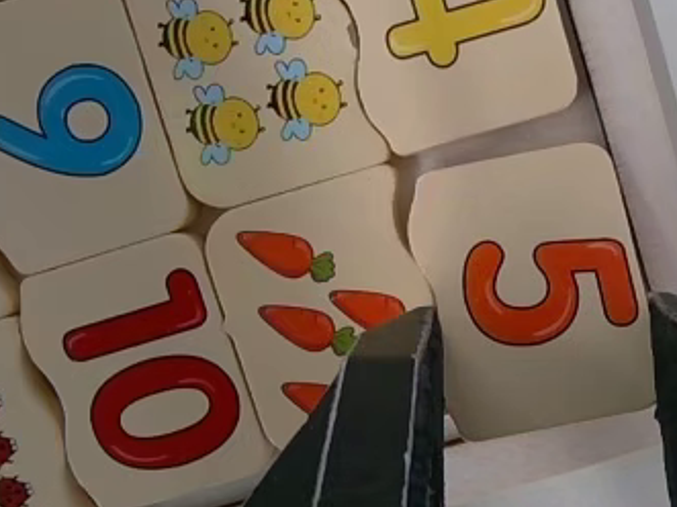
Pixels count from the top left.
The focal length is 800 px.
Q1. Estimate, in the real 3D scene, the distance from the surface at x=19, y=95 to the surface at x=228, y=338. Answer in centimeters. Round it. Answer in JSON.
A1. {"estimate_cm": 4}

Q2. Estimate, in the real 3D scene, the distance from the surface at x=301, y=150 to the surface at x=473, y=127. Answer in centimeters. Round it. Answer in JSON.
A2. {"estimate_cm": 2}

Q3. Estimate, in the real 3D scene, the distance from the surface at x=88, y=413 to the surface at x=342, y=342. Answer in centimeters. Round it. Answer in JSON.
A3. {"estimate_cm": 4}

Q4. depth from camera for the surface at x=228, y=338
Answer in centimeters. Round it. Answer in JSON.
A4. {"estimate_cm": 11}

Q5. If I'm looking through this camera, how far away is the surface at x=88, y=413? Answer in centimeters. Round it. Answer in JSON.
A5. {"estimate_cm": 12}

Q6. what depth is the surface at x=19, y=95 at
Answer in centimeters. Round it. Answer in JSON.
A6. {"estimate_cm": 11}

